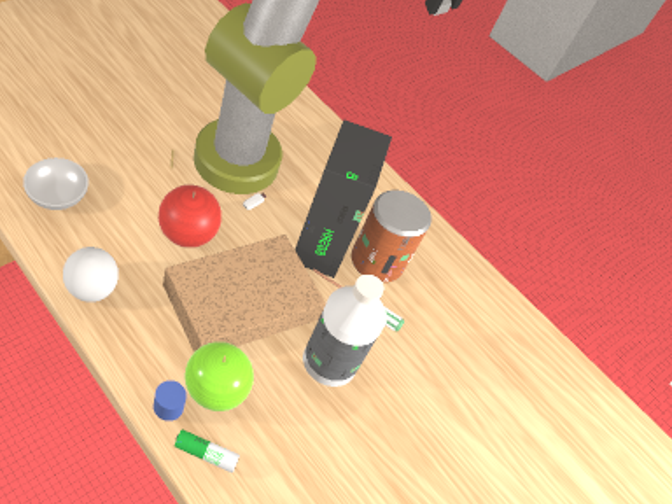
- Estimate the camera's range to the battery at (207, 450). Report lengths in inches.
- 32.9 in
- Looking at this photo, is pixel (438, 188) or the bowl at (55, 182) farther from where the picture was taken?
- pixel (438, 188)
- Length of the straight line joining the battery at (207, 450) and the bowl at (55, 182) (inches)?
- 16.9 in
